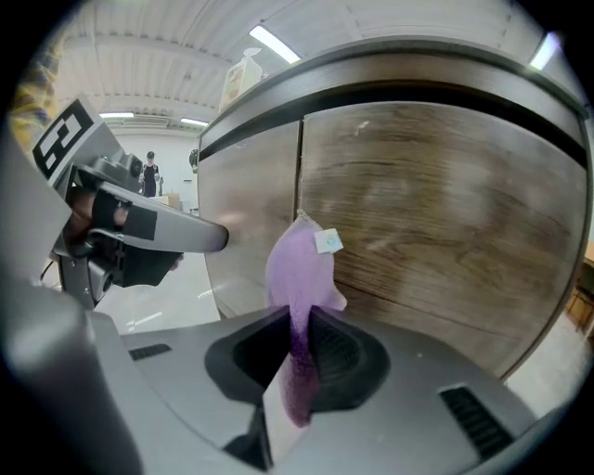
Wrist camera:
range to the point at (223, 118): 23.3 cm
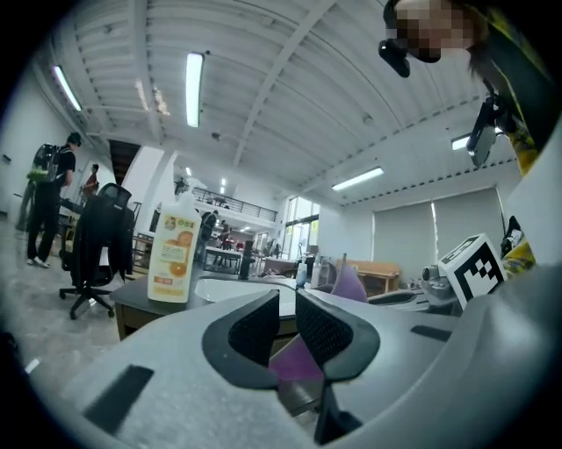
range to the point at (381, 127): 152.0 cm
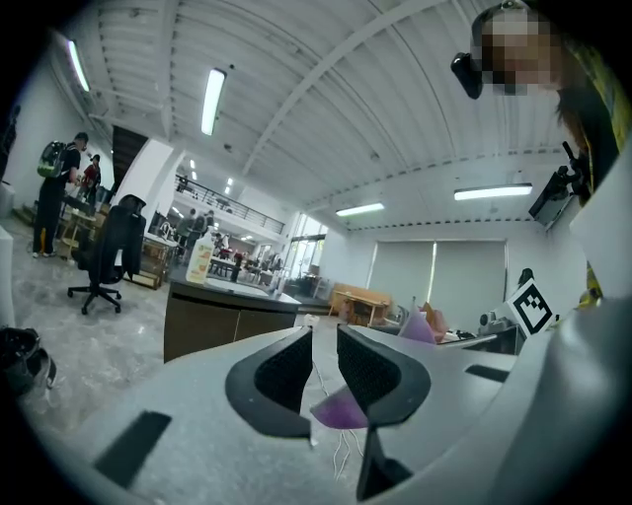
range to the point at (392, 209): 332.6 cm
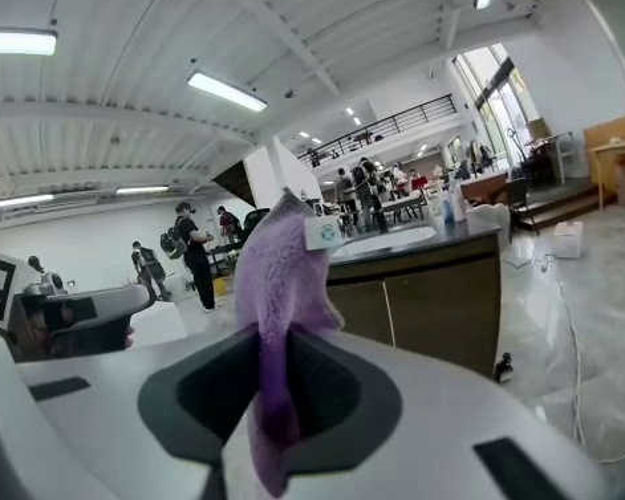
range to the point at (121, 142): 191.7 cm
